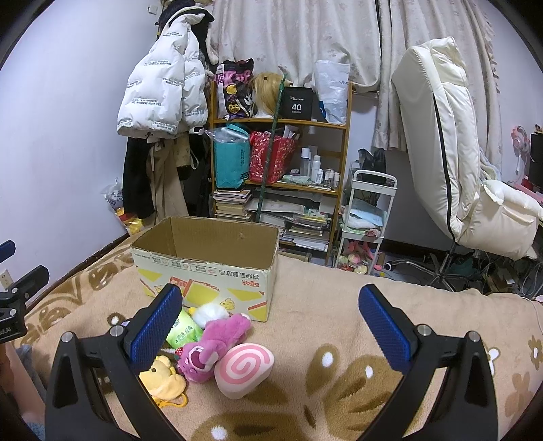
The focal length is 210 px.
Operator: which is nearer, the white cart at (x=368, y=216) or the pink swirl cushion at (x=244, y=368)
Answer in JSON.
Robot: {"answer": "pink swirl cushion"}
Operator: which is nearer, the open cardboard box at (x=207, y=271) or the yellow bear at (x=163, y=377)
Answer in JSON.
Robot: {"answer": "yellow bear"}
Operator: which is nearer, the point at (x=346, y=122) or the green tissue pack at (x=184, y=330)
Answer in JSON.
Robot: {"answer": "green tissue pack at (x=184, y=330)"}
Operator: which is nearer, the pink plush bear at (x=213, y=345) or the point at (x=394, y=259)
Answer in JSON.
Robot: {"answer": "pink plush bear at (x=213, y=345)"}
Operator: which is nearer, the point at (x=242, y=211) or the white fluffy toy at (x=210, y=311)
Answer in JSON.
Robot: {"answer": "white fluffy toy at (x=210, y=311)"}
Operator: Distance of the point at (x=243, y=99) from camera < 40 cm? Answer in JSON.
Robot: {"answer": false}
